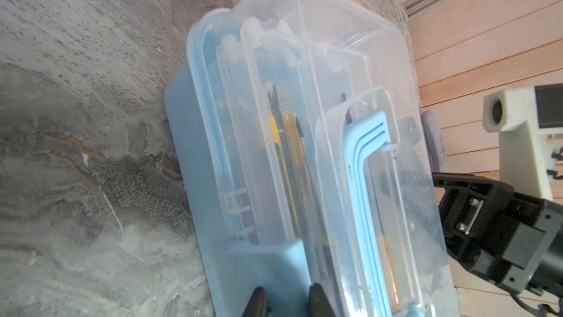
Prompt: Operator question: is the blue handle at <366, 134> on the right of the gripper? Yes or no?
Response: Yes.

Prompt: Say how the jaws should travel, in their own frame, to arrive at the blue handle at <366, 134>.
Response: Right by 42 mm; up by 45 mm; forward by 53 mm.

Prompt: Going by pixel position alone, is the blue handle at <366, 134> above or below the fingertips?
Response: Above.

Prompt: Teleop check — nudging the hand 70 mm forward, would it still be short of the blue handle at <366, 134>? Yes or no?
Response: No.

